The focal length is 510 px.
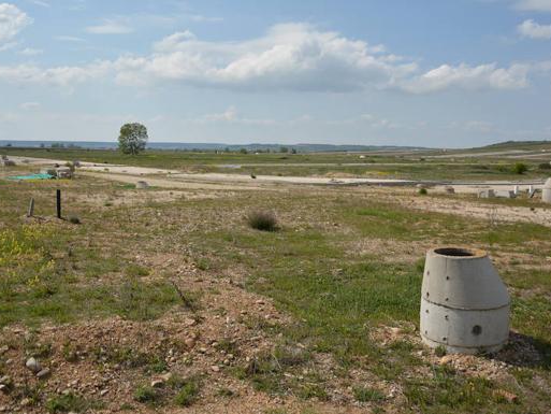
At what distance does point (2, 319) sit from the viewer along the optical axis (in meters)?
7.57

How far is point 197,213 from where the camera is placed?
20554 mm

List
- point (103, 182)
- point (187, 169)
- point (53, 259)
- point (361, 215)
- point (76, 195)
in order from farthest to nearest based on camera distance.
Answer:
1. point (187, 169)
2. point (103, 182)
3. point (76, 195)
4. point (361, 215)
5. point (53, 259)

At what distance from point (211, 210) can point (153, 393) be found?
1607 cm

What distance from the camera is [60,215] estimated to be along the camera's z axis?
59.3ft

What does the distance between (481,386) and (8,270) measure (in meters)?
8.97

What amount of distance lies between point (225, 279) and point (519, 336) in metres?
5.56

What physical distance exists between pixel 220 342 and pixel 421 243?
33.1 ft

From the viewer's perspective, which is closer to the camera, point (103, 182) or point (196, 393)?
point (196, 393)

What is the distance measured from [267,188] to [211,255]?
23.4m

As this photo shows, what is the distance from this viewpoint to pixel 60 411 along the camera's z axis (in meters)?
5.53

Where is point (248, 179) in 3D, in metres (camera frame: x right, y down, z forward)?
(-2.49, -2.59, 47.08)

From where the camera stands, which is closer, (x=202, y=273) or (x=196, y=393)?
(x=196, y=393)

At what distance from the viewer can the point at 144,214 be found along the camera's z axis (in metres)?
19.7

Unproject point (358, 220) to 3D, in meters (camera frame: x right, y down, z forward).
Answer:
(3.22, 0.54, 19.64)

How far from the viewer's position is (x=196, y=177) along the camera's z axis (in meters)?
47.8

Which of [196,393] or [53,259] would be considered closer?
[196,393]

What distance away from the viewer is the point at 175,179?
45.2m

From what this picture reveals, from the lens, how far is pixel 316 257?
13.1 meters

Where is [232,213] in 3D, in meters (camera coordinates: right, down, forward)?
(-1.77, 0.27, 20.94)

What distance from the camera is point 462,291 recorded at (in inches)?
269

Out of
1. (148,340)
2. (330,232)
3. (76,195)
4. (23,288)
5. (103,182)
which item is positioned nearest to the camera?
(148,340)

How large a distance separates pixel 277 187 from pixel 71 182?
14.8m
